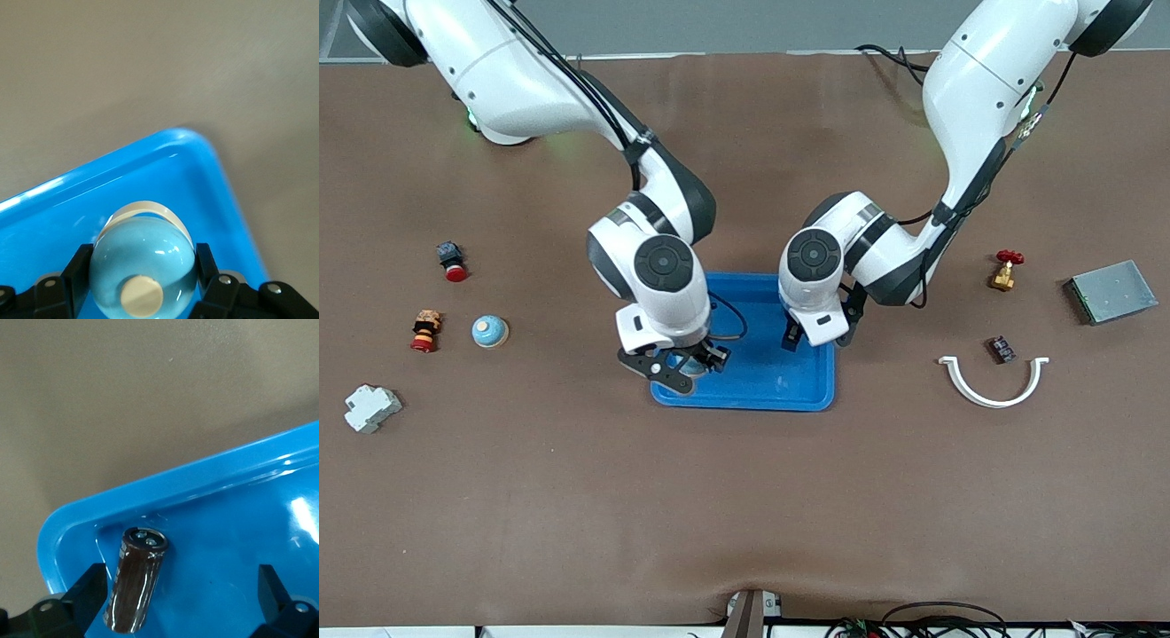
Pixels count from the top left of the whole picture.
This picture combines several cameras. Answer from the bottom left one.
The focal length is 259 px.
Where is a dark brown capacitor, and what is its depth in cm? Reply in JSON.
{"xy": [135, 578], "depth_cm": 15.2}
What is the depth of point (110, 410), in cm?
16.8
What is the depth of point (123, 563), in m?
0.151
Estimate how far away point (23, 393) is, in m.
0.175
